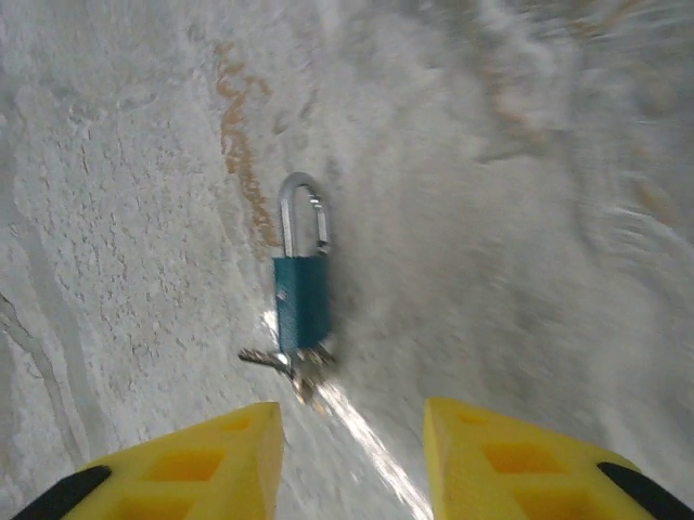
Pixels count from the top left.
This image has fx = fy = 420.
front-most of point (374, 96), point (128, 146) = point (374, 96)
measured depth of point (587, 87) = 109 millimetres
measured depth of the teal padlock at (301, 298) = 111 millimetres
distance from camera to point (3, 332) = 175 millimetres
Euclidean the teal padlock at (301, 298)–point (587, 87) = 92 millimetres
